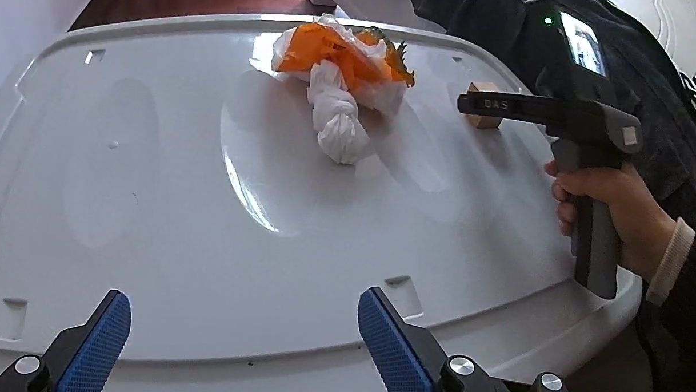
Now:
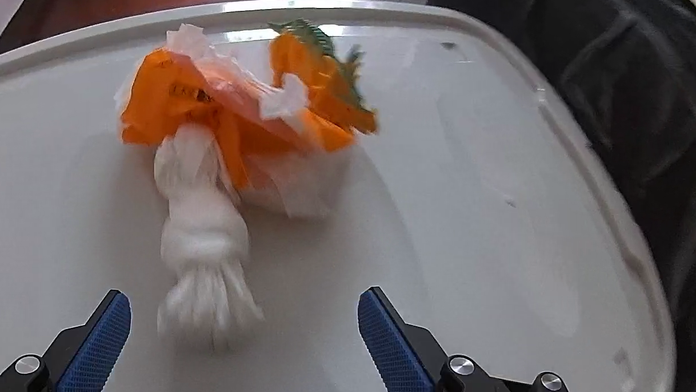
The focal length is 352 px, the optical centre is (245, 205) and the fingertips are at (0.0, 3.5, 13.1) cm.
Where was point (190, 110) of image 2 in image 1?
[329, 52]
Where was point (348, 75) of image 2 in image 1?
[399, 54]
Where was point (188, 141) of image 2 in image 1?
[328, 66]
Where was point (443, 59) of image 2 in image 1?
[452, 66]
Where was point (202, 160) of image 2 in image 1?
[336, 76]
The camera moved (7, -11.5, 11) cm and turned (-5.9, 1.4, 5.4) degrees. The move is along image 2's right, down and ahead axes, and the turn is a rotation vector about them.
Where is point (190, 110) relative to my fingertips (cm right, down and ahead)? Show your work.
In image 1: (329, 52)
Lens distortion: too large to triangulate
Depth by eye ≈ 13.8 cm
Right of the camera ≈ -2.2 cm
Down from the camera ≈ -3.9 cm
Offset = (right, down, depth) - fingertips = (-2.2, -3.9, 13.8) - (0.0, 3.5, 13.1) = (-2.2, -7.4, 0.7) cm
Would the fingertips close on that exact spot? no
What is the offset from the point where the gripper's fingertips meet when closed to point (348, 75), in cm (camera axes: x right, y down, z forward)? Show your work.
In image 1: (399, 54)
Lens distortion: too large to triangulate
Depth by eye ≈ 16.1 cm
Right of the camera ≈ 5.1 cm
Down from the camera ≈ -6.4 cm
Offset = (right, down, depth) - fingertips = (5.1, -6.4, 16.1) - (0.0, 3.5, 13.1) = (5.1, -9.9, 3.0) cm
Would the fingertips close on that exact spot? no
